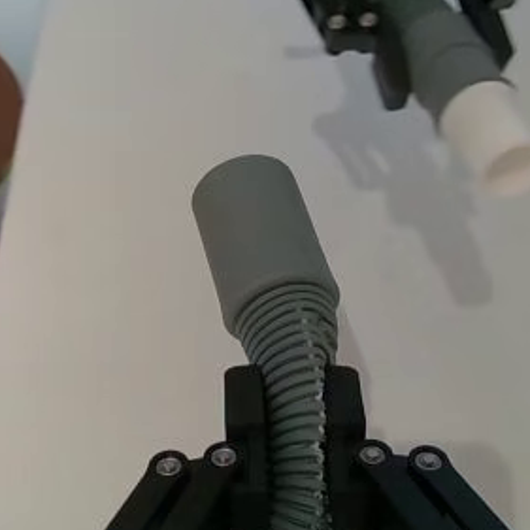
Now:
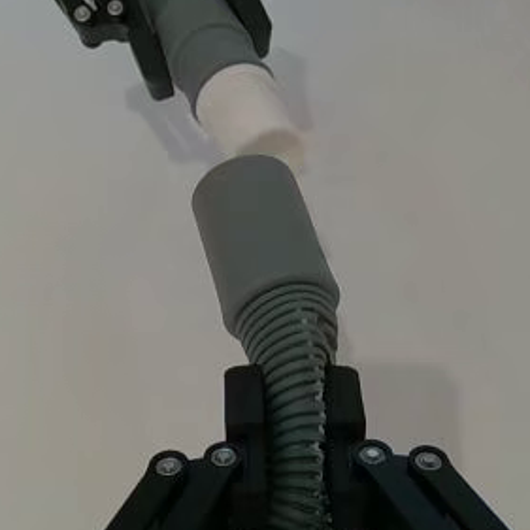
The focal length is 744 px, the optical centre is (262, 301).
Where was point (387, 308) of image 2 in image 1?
out of view
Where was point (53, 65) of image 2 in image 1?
[266, 93]
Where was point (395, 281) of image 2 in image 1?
out of view
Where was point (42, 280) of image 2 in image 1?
hidden
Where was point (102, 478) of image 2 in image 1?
hidden
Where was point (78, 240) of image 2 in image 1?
hidden
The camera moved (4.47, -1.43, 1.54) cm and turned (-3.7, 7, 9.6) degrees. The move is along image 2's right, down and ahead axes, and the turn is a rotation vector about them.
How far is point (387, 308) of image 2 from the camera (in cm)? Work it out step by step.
Match in image 1: out of view, so can't triangulate
Depth ≈ 37.0 cm
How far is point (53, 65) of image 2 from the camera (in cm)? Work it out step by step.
Match in image 1: (266, 93)
Lens distortion: small
With the camera's turn undone = (266, 93) rotated by (3.7, -7, -9.6) degrees = (134, 48)
Parallax in x = 134 - 53 = 81 px
Pixels from centre = 134 - 262 = -128 px
Depth = (focal length * move right - pixels from centre * move ahead) / parallax = (744 * 4.47 - (-128) * 1.54) / 81 = (3325.68 - (-197.12)) / 81 = 3522.8 / 81 = 43.5 cm
